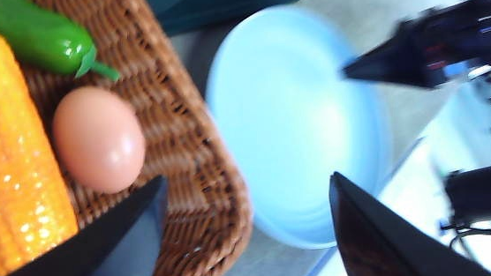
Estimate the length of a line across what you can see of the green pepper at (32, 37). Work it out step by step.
True size ≈ 3.0 cm
Edges: (21, 61), (46, 10)
Size in pixels = sqrt((46 - 21)^2 + (61 - 10)^2) = 57 px
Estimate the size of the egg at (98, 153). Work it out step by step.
True size ≈ 5.5 cm
Edges: (98, 88), (98, 190)
Size in pixels = 190 - 88 = 102 px
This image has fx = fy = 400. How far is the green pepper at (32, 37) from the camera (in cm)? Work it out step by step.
Distance = focal length * true size / size in pixels = 400 * 3.0 / 57 = 21.1 cm
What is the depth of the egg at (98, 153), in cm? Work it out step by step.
Distance = focal length * true size / size in pixels = 400 * 5.5 / 102 = 21.6 cm
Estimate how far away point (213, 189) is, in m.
0.237
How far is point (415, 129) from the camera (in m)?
0.525
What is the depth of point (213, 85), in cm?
32.3
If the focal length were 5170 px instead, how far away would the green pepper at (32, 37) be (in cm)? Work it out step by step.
Distance = focal length * true size / size in pixels = 5170 * 3.0 / 57 = 272.1 cm
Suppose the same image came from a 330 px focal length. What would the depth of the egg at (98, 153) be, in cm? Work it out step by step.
Distance = focal length * true size / size in pixels = 330 * 5.5 / 102 = 17.8 cm
